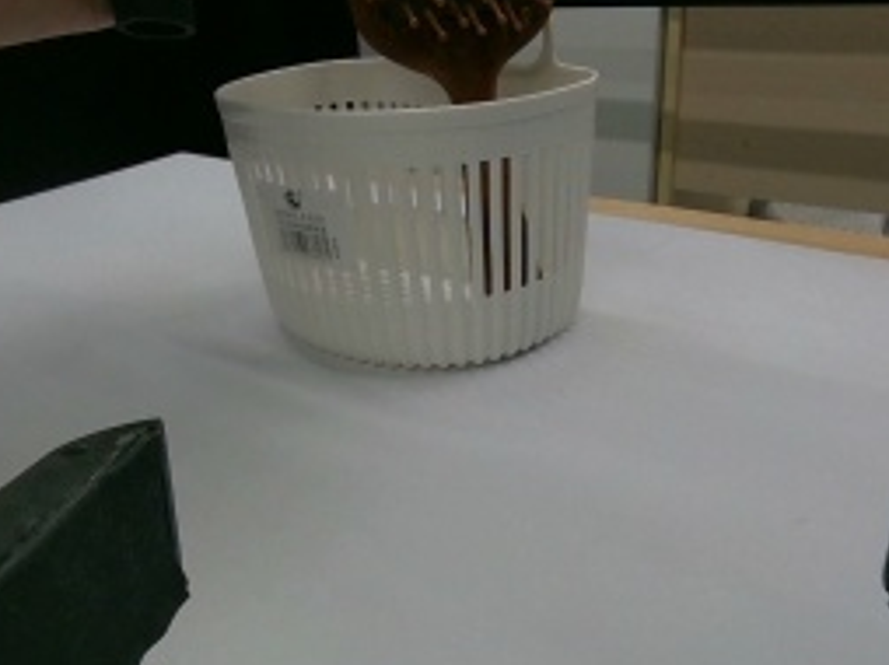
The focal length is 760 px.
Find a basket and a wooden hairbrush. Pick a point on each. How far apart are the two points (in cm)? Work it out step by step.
Basket: pixel (418, 197), depth: about 26.8 cm
Wooden hairbrush: pixel (446, 26), depth: about 28.8 cm
Gap in the image plane: about 7.1 cm
Depth gap = 28.8 - 26.8 = 2.0 cm
Straight-line distance = sqrt(gap in the image plane^2 + depth gap^2) = sqrt(7.1^2 + 2.0^2) = 7.4 cm
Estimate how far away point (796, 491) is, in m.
0.230
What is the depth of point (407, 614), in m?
0.197
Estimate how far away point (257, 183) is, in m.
0.294
